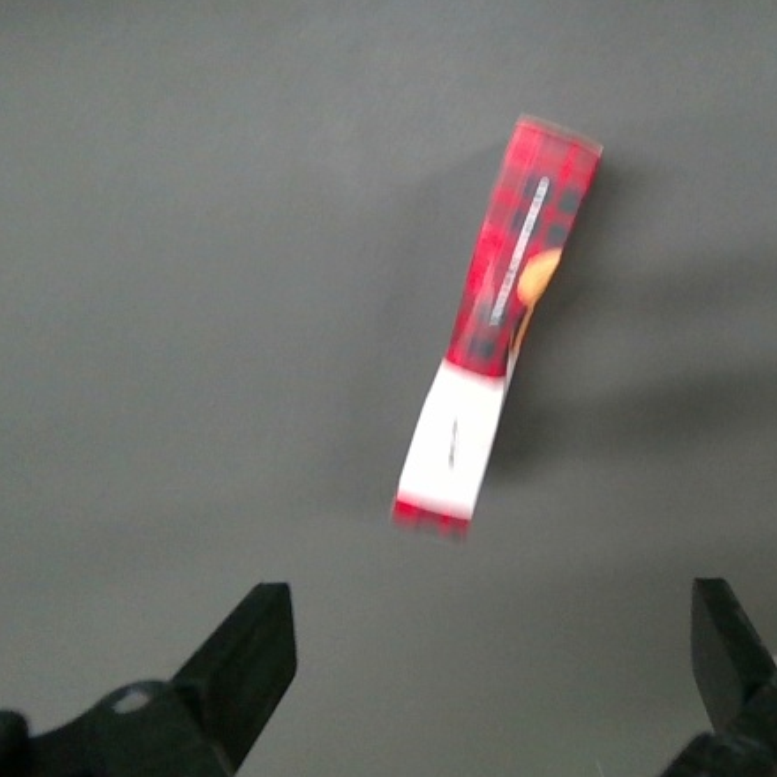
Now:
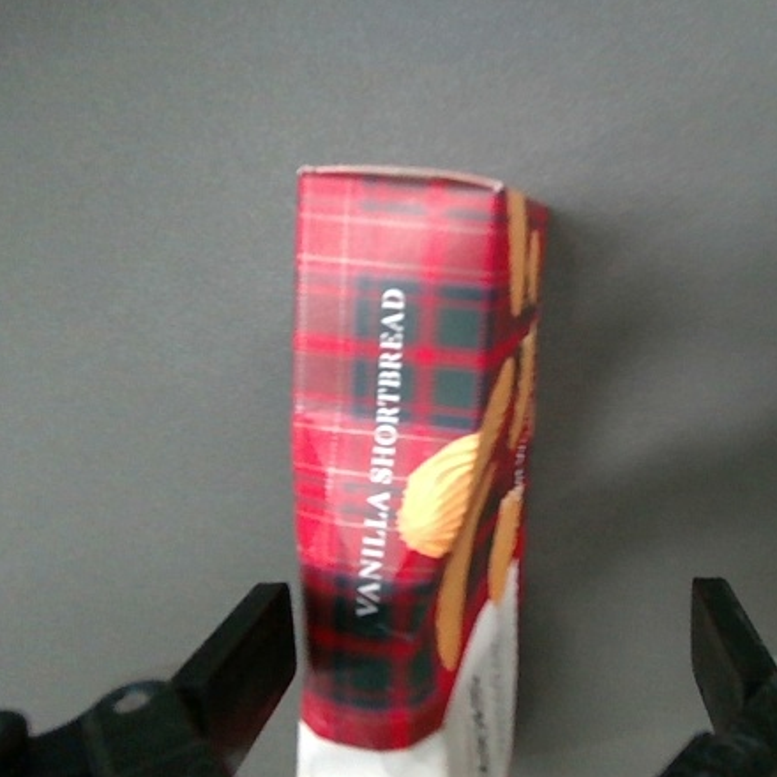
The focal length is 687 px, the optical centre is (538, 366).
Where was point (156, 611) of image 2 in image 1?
[288, 333]
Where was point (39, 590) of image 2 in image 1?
[215, 303]
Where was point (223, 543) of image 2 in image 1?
[343, 300]
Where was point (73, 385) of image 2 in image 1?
[275, 181]
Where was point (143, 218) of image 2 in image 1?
[350, 92]
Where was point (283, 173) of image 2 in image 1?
[444, 91]
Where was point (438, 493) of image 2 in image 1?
[538, 276]
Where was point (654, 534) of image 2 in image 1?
[596, 352]
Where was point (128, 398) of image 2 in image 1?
[308, 198]
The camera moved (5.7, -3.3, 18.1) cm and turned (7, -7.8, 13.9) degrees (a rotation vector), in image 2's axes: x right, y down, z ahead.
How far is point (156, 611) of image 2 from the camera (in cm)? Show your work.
Same point in image 1: (288, 333)
Lens distortion: small
With the camera's turn undone = (288, 333) rotated by (-7, 7.8, -13.9) degrees = (397, 464)
Shift in x = 397 - 156 = 241 px
Pixels from centre = 397 - 538 = -141 px
Depth = (focal length * move right - pixels from centre * move ahead) / shift = (687 * 5.7 - (-141) * 18.1) / 241 = (3915.9 - (-2552.1)) / 241 = 6468 / 241 = 26.8 cm
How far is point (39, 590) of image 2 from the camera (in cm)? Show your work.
Same point in image 1: (215, 303)
Lens distortion: small
With the camera's turn undone = (215, 303) rotated by (-7, 7.8, -13.9) degrees = (326, 452)
Shift in x = 326 - 39 = 287 px
Pixels from centre = 326 - 538 = -212 px
Depth = (focal length * move right - pixels from centre * move ahead) / shift = (687 * 5.7 - (-212) * 18.1) / 287 = (3915.9 - (-3837.2)) / 287 = 7753.1 / 287 = 27.0 cm
